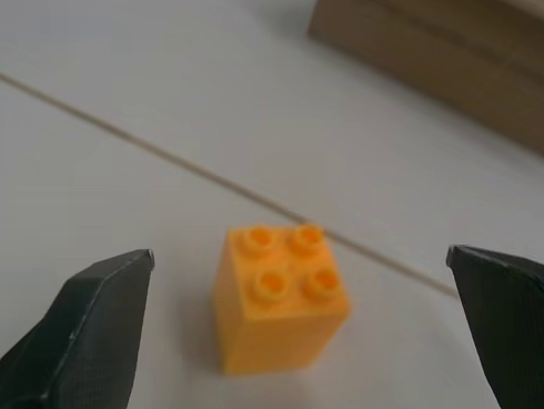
Depth estimate for the orange cube near (278, 297), please. Give it in cm. A rough figure will do. Say it as you would aloud.
Answer: Eleven centimetres.
How much more distant from the viewpoint is the spot at (346, 313) than the spot at (497, 333)? Give it in cm. A rough figure will do. Say it as you would aloud.
Answer: Four centimetres.
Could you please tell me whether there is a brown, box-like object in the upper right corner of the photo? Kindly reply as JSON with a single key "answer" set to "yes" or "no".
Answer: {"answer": "yes"}
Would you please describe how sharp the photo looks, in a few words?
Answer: Soft and somewhat blurry
How far apart, point to point, are the spot at (467, 300) and the orange cube near (278, 297)? Give it in cm. A rough figure will do. Say it as you would aloud.
Answer: Four centimetres.
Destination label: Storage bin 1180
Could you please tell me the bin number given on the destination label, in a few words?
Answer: Bin number 1180
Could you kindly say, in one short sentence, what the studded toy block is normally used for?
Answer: It is normally joined with other blocks to build toy structures.
